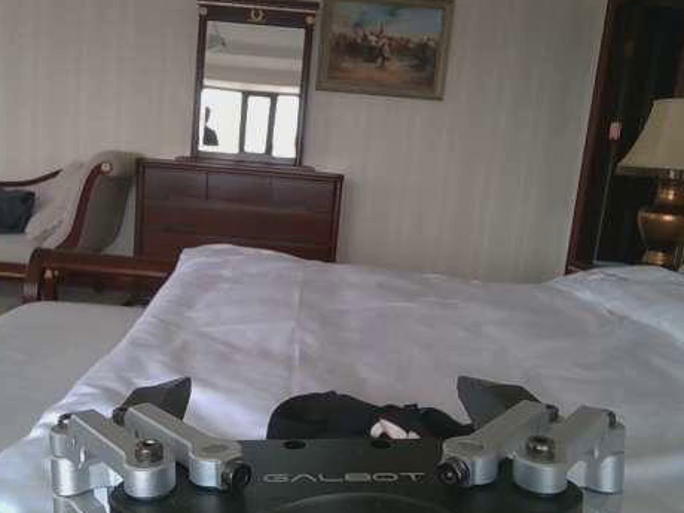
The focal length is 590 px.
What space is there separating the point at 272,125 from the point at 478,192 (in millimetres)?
1393

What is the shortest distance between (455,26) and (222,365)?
3.404 metres

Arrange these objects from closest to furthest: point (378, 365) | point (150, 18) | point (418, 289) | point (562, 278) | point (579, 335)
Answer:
point (378, 365)
point (579, 335)
point (418, 289)
point (562, 278)
point (150, 18)

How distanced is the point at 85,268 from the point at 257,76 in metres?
2.173

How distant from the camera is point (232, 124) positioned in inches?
143.19

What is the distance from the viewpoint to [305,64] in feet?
11.864

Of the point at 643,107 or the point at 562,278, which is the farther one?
the point at 643,107

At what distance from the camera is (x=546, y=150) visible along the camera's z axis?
3882 millimetres

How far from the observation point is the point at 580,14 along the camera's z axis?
3.764 m

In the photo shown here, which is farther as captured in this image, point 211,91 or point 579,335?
point 211,91

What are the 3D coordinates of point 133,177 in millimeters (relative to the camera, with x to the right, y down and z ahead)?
(-1214, -458, 3315)

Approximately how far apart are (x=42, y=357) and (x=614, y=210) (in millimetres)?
3473

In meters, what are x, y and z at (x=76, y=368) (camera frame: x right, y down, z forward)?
(-0.564, 0.237, 1.201)

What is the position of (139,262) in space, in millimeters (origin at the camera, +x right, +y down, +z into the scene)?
(-634, 19, 1785)

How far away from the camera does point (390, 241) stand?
153.01 inches

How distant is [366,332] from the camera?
3.570ft

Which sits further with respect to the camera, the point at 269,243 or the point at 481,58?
the point at 481,58

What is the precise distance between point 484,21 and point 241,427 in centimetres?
362.1

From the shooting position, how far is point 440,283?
1.702 metres

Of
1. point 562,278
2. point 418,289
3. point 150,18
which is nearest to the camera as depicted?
point 418,289

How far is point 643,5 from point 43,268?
3530mm

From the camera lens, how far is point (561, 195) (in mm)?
3934

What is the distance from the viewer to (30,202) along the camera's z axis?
10.585 ft
